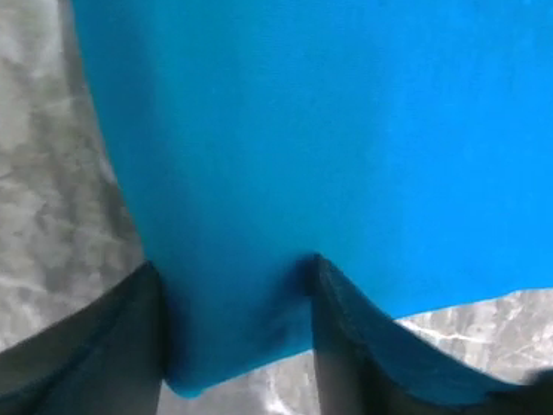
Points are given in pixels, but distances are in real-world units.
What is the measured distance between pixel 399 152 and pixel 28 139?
0.306 feet

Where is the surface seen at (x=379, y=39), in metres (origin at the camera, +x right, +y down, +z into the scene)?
(0.025, -0.041, 0.143)

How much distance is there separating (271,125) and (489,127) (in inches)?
2.60

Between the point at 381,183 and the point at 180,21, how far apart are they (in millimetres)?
70

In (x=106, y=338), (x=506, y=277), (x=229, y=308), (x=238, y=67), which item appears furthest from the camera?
(x=506, y=277)

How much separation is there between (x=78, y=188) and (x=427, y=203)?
0.315 ft

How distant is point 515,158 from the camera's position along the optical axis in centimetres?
17.4

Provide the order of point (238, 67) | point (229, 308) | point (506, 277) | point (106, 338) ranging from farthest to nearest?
1. point (506, 277)
2. point (229, 308)
3. point (238, 67)
4. point (106, 338)

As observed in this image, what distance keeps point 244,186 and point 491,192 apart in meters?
0.079

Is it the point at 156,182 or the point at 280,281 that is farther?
the point at 280,281

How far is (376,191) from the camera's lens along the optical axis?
161 mm

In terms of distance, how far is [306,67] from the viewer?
0.456 ft

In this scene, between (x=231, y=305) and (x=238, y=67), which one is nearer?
(x=238, y=67)

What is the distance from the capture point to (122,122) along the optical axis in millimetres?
131

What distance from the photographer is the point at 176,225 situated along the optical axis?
0.142 meters

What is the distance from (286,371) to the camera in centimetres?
18.4

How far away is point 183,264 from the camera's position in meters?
0.146

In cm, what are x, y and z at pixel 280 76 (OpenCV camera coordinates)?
(0.1, -3.1, 13.8)

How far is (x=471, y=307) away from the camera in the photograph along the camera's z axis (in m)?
0.203

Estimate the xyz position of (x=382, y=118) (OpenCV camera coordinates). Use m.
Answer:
(0.027, -0.023, 0.152)

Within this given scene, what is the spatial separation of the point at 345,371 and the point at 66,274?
9.1cm

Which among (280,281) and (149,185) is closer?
(149,185)

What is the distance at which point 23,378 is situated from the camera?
0.240 ft
